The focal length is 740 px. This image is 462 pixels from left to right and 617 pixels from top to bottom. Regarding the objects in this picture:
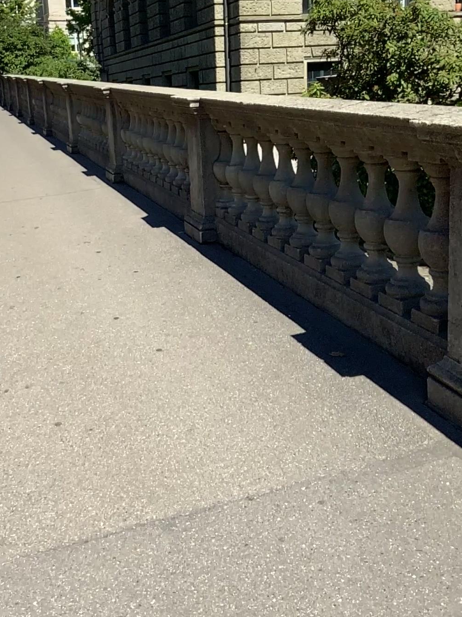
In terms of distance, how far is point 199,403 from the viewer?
9.77 ft

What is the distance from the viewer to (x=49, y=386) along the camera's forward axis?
321 centimetres

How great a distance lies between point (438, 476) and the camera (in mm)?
2424

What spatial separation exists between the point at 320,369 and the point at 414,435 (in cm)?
64

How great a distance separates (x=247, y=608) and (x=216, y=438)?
847 mm

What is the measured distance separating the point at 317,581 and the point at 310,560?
86mm

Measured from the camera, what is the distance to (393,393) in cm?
300

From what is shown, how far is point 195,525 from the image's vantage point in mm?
2246

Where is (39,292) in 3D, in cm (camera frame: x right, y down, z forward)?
(-113, -9, 433)

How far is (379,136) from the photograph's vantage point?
3.02m

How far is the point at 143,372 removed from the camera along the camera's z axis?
10.8 feet

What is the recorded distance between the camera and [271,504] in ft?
7.62

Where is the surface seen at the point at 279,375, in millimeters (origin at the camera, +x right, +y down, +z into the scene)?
(203, 286, 3193)

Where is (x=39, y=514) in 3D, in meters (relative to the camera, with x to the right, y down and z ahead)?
(-0.59, 0.63, 2.32)

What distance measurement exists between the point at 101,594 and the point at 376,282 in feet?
6.49

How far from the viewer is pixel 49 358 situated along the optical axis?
3.49 metres
